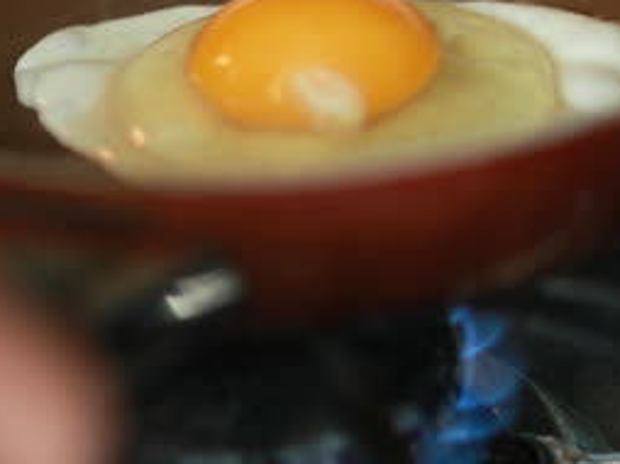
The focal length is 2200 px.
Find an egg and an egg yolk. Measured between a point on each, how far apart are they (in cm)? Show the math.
Egg: pixel (323, 79), depth ≈ 34.4 cm
Egg yolk: pixel (313, 54), depth ≈ 34.6 cm
Offset across the image ≈ 0.4 cm
Depth offset = 34.6 - 34.4 = 0.2 cm
Total distance = √(offset across the image² + depth offset²) = √(0.4² + 0.2²) = 0.4 cm
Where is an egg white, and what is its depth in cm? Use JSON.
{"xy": [113, 45], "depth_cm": 38.7}
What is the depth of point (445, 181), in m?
0.270
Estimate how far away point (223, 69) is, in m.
0.350
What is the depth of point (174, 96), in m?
0.358
